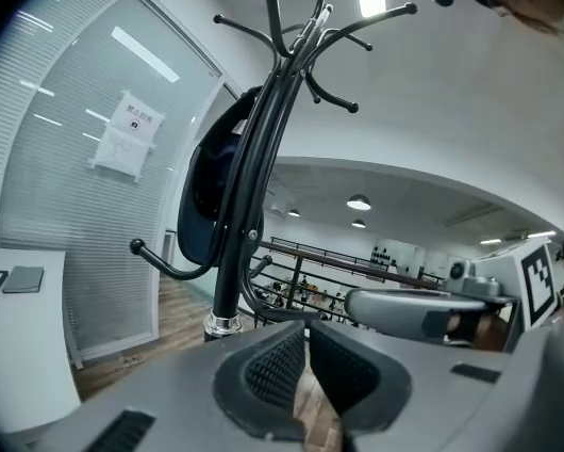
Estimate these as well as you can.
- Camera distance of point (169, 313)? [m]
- 1.38 metres
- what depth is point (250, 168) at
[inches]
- 7 inches
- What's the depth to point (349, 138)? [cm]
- 171 centimetres
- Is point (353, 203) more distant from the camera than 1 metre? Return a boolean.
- True
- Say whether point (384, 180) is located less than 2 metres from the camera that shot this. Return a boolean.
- False
